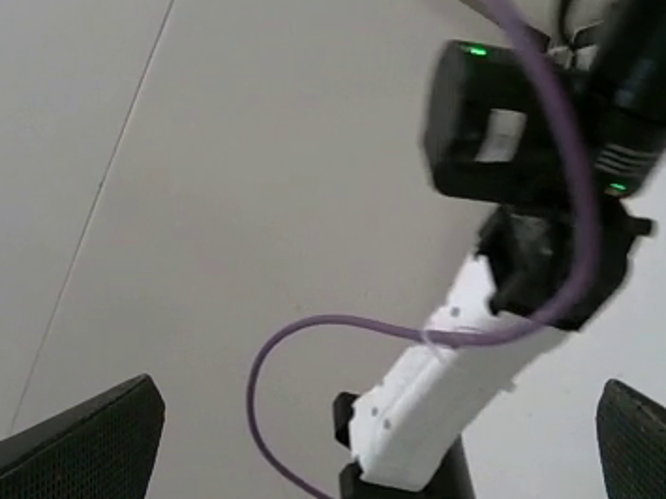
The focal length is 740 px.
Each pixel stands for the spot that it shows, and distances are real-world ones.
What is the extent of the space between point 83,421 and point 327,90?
94.9cm

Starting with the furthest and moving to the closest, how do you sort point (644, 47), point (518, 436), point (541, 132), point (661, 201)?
point (518, 436), point (661, 201), point (541, 132), point (644, 47)

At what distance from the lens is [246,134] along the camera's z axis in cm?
99.2

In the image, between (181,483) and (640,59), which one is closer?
(640,59)

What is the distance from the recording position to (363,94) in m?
1.053

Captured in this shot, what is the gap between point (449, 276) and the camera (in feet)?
3.663

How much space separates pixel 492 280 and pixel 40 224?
0.642m

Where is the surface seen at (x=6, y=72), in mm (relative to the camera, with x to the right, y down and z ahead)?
(-363, -197, 875)

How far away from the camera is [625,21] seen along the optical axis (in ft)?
1.031

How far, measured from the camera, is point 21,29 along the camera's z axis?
0.878 metres

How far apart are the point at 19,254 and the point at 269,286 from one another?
30.5 centimetres

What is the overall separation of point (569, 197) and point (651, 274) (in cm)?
49.0

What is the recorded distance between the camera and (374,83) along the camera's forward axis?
1.058 m

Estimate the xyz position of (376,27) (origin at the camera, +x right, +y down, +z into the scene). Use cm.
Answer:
(6.3, -31.1, 105.5)

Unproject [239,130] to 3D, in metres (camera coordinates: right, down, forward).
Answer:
(-0.119, -0.154, 0.988)

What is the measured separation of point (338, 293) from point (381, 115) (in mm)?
262

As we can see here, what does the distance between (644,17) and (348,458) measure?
2.878 ft

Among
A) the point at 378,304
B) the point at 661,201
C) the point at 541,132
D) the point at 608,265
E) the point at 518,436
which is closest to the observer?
the point at 541,132

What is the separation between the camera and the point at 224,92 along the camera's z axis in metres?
0.978

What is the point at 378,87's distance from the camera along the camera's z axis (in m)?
1.061

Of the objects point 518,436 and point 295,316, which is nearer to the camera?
point 518,436

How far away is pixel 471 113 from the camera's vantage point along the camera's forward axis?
32.6cm
